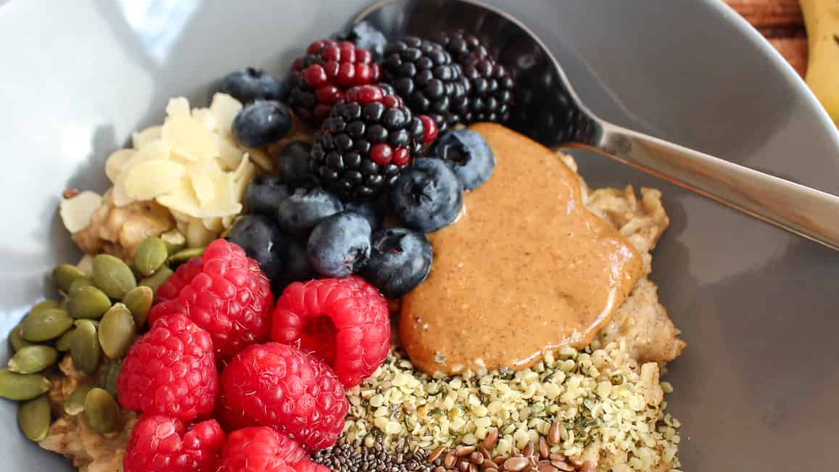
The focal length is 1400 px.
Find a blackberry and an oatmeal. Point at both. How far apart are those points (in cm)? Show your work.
Blackberry: at (365, 143), depth ~ 30.6 cm
Oatmeal: at (362, 346), depth ~ 28.9 cm
Offset in the image plane ~ 4.4 cm
Depth offset = 30.6 - 28.9 = 1.7 cm
Distance = sqrt(offset in the image plane**2 + depth offset**2) = sqrt(4.4**2 + 1.7**2) = 4.7 cm
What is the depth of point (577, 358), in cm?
30.4
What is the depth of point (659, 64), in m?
0.330
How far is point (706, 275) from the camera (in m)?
0.311
